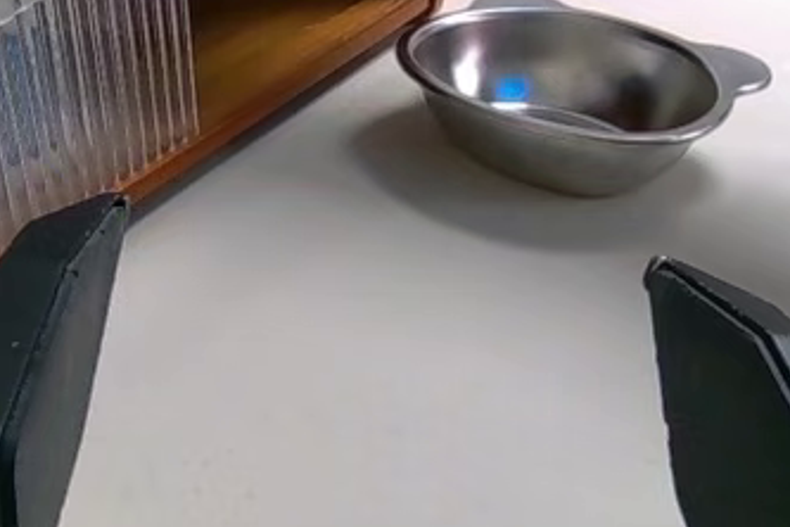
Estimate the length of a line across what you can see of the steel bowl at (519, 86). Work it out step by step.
Physical size ≈ 12.4 cm
Edge pixels: (399, 55), (702, 135)
Size in pixels = √((702 − 399)² + (135 − 55)²) = 313 px
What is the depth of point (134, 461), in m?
0.25
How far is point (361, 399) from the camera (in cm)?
27.2
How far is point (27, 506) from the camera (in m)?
0.07
